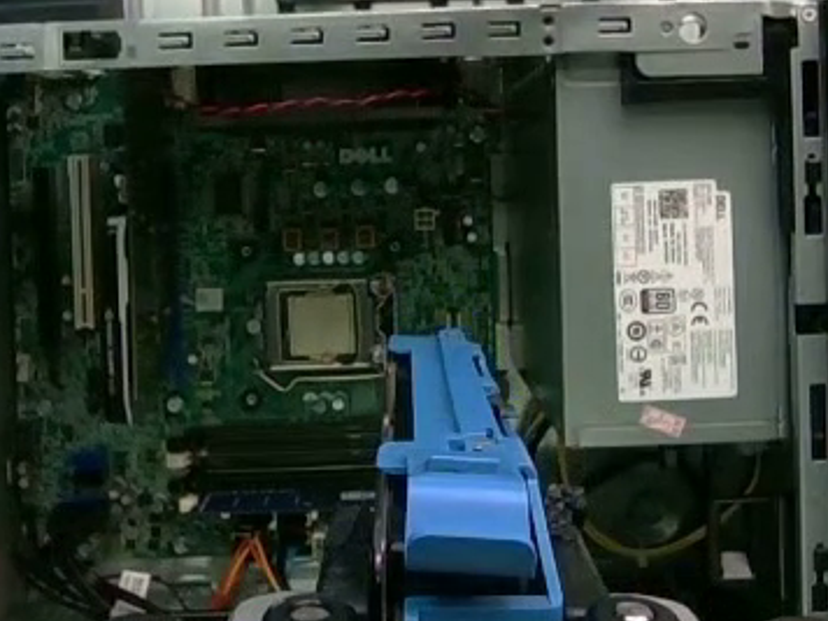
The width of the white sticker @ <673, 224> is 4.2cm.
Physically, the white sticker @ <673, 224> is about 7.7cm in length.
